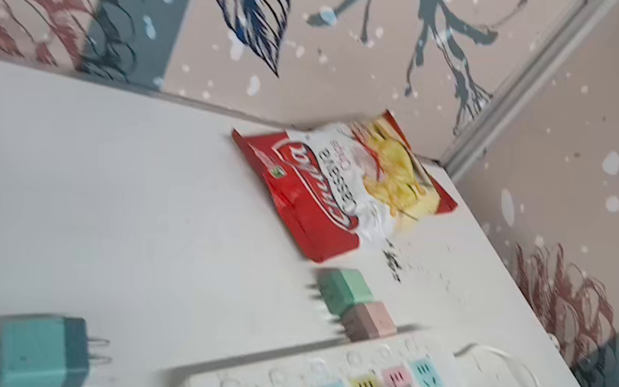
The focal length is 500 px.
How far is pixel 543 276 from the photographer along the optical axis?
2.677 ft

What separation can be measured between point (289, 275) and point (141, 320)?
0.16m

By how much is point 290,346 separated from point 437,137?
1.922ft

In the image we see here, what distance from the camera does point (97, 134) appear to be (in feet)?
1.77

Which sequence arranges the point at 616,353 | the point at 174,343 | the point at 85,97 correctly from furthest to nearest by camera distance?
the point at 616,353 → the point at 85,97 → the point at 174,343

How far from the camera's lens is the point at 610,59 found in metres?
0.76

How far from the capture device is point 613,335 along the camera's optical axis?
0.71 metres

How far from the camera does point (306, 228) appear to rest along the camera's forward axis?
571 millimetres

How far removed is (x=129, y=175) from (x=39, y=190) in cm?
8.0

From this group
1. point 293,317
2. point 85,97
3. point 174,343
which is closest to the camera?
point 174,343

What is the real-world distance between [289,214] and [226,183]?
0.07m

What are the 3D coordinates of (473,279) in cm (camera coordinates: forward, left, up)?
(73.4, -25.4, -12.3)

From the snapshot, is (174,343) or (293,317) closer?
(174,343)

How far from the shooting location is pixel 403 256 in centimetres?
67.4

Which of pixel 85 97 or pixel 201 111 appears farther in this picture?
pixel 201 111

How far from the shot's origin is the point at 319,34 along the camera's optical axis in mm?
702

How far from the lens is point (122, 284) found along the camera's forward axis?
438mm

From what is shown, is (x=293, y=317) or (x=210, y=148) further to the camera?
(x=210, y=148)

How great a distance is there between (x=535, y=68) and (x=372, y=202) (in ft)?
1.48

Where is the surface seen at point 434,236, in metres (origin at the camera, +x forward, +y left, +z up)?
(0.755, -0.197, -0.063)

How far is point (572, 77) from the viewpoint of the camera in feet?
2.66

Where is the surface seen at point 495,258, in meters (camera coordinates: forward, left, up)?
(0.810, -0.320, -0.104)

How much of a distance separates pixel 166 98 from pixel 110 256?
0.922 ft
